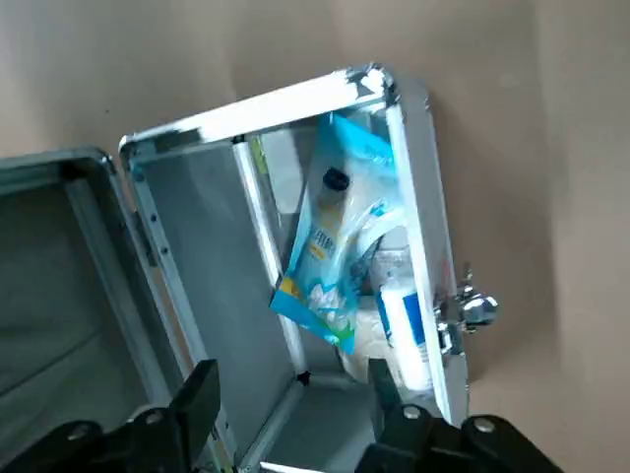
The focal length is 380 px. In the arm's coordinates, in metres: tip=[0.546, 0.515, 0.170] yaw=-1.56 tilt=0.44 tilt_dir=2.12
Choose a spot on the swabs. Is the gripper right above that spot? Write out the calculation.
Swabs: at (340, 261)
Going straight down, the gripper lands at: (382, 245)
Offset right in the image ≈ -0.028 m
Offset up in the image ≈ -0.010 m
Image right, in the arm's axes = (cos(yaw), sin(yaw)) = (cos(-1.56), sin(-1.56)) = (0.011, -1.000)
Image up, in the arm's axes = (-sin(yaw), cos(yaw)) = (1.000, 0.011)
Move = offset right × image right + offset up × image up = -0.028 × (0.011, -1.000) + (-0.010) × (1.000, 0.011) = (-0.010, 0.028) m
New position = tip + move = (0.546, 0.515) + (-0.010, 0.028) = (0.536, 0.543) m
Length of the move = √((-0.010)² + 0.028²) = 0.030 m
Lined up (within 0.02 m)? 0.030 ≥ 0.02, so no
